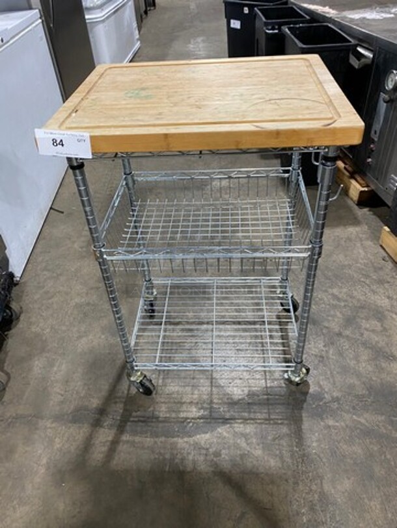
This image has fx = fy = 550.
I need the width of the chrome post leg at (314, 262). That'd be about 2.2 cm.
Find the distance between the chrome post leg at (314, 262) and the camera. It's 128.8 cm away.
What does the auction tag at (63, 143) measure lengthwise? Approximately 11.1 cm.
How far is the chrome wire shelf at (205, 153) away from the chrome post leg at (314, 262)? Estimated: 36.5 cm.
